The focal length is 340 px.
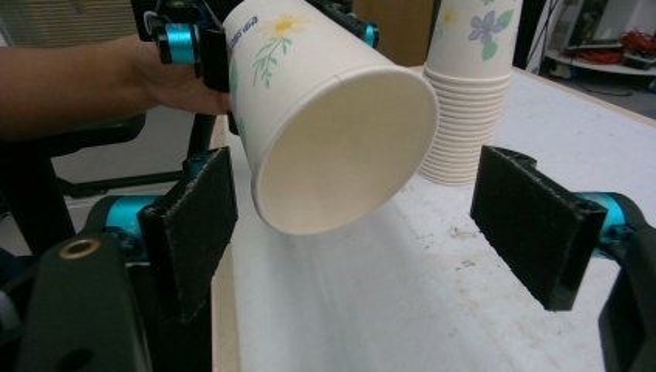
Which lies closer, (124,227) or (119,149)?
(124,227)

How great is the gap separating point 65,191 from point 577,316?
5.536 feet

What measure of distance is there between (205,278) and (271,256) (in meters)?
0.174

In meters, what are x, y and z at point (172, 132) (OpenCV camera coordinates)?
(-0.838, -0.285, 1.808)

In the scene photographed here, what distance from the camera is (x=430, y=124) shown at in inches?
4.39

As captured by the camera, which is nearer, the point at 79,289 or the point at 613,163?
the point at 79,289

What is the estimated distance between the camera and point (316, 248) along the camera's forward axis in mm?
258

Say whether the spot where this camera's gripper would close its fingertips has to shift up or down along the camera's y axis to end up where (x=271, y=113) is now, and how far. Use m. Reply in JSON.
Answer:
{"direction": "up", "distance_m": 0.027}

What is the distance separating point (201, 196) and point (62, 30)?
287.0 cm

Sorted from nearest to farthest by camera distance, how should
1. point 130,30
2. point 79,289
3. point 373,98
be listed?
point 79,289 → point 373,98 → point 130,30

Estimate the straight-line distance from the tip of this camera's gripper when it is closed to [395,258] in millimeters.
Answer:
148

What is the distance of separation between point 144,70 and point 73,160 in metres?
1.696

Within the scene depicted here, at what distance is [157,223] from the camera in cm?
6.6

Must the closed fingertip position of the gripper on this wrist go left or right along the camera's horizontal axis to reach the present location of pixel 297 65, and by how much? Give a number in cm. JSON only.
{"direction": "left", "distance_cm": 1.8}

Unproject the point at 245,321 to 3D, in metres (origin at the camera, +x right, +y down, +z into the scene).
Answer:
(-0.052, 0.085, 0.209)

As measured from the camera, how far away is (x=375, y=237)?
0.868ft

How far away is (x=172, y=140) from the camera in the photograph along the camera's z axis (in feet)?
5.707

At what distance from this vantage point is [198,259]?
3.10 inches

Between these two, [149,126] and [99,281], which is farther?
[149,126]

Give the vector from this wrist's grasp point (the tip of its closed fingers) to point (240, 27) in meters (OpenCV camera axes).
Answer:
(-0.042, -0.067, 0.016)

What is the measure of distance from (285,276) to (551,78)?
9.542ft

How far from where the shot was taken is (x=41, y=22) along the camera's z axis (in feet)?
6.955

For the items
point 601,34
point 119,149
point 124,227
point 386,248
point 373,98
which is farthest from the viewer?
point 601,34

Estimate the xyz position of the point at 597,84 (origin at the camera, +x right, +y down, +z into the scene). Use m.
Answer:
(1.867, -0.697, 2.307)

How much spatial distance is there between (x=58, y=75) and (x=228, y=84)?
0.836 ft

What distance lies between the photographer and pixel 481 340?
0.635 feet

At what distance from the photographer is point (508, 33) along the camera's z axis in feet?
0.815
